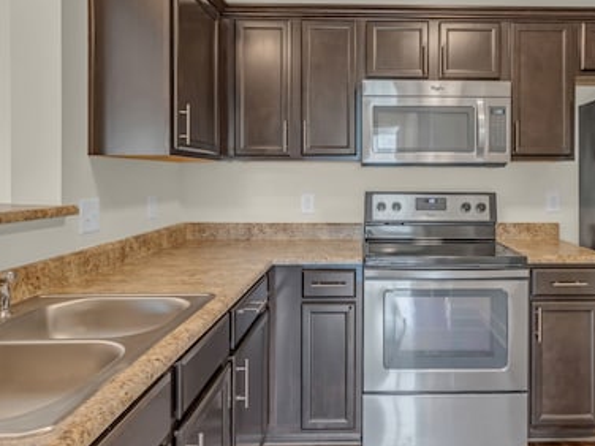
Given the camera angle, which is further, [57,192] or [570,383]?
[570,383]

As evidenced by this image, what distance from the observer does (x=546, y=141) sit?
2664 millimetres

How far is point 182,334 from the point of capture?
1.35 m

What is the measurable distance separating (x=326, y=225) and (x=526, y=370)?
4.50 ft

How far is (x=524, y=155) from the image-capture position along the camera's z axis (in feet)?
8.85

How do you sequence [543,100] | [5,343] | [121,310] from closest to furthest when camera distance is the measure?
[5,343]
[121,310]
[543,100]

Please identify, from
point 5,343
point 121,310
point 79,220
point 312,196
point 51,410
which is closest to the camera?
point 51,410

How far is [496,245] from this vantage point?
9.07 ft

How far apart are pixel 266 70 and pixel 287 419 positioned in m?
1.80

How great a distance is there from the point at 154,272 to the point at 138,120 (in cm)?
60

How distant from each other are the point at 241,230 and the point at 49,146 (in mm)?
1422

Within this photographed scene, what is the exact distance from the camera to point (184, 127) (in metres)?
2.24

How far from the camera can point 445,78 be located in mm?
2723

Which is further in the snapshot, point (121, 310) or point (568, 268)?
point (568, 268)

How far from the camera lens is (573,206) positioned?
9.70 feet

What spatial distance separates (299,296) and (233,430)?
82cm

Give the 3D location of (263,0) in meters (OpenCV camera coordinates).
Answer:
(-0.20, -1.34, 3.09)

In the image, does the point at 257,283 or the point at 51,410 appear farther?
the point at 257,283

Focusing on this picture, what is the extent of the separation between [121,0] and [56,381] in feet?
4.68

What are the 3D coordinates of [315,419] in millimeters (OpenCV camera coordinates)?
(102, 939, 2595)

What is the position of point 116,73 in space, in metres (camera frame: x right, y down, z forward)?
(-0.69, -0.59, 2.11)

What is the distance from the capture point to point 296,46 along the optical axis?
282 cm

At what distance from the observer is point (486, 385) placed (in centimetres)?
241
